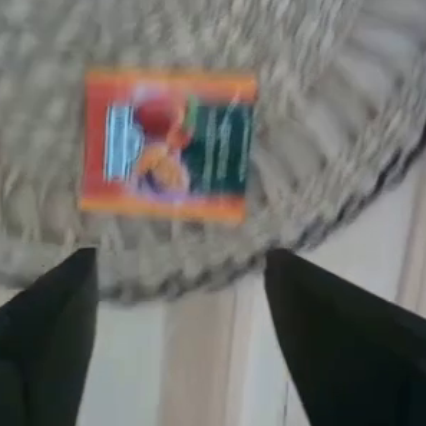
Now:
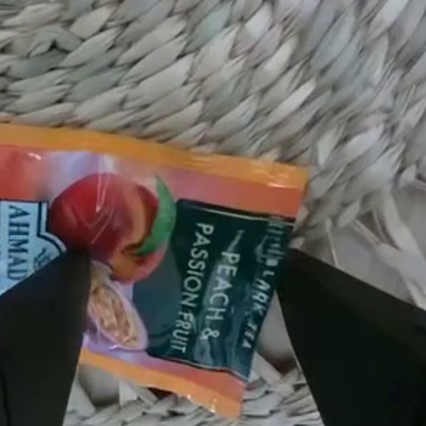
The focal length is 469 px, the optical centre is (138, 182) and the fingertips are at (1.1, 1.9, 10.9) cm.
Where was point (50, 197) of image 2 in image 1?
[135, 108]
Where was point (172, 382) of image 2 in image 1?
[200, 210]
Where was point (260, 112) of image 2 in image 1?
[230, 60]
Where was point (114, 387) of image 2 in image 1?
[168, 227]
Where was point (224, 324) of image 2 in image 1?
[227, 166]
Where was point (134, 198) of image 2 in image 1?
[175, 105]
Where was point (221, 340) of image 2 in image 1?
[228, 179]
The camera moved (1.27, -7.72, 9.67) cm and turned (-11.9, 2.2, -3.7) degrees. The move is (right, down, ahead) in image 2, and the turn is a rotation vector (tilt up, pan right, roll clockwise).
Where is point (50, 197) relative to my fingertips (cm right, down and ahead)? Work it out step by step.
In image 1: (135, 108)
Lens distortion: small
Without the rotation = (135, 108) rotated by (11.9, -2.2, 3.7) degrees = (125, 3)
Parallax in y = 3 - 197 = -194 px
Pixels from centre = 3 - 182 = -179 px
Depth = (focal length * move down - pixels from centre * move ahead) / parallax = (469 * (-7.72) - (-179) * 9.67) / (-194) = (-3620.68 - (-1730.93)) / (-194) = -1889.75 / (-194) = 9.7 cm
Right of the camera = (x - centre x) * depth / focal length = (50 - 138) * 9.7 / 469 = -1.8 cm
Down from the camera = (y - centre y) * depth / focal length = (197 - 182) * 9.7 / 469 = 0.3 cm
Offset = (right, down, depth) - fingertips = (-1.8, 0.3, 9.7) - (1.1, 1.9, 10.9) = (-2.9, -1.6, -1.2) cm
Between the fingers? no
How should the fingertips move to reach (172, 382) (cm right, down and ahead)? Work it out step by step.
In image 1: (200, 210)
Lens distortion: small
Without the rotation = (200, 210) rotated by (11.9, -2.2, 3.7) degrees = (183, 116)
Parallax in y = 116 - 382 = -266 px
Pixels from centre = 116 - 182 = -66 px
Depth = (focal length * move down - pixels from centre * move ahead) / parallax = (469 * (-7.72) - (-66) * 9.67) / (-266) = (-3620.68 - (-638.22)) / (-266) = -2982.46 / (-266) = 11.2 cm
Right of the camera = (x - centre x) * depth / focal length = (172 - 138) * 11.2 / 469 = 0.8 cm
Down from the camera = (y - centre y) * depth / focal length = (382 - 182) * 11.2 / 469 = 4.8 cm
Offset = (right, down, depth) - fingertips = (0.8, 4.8, 11.2) - (1.1, 1.9, 10.9) = (-0.3, 2.9, 0.3) cm
Between the fingers? no
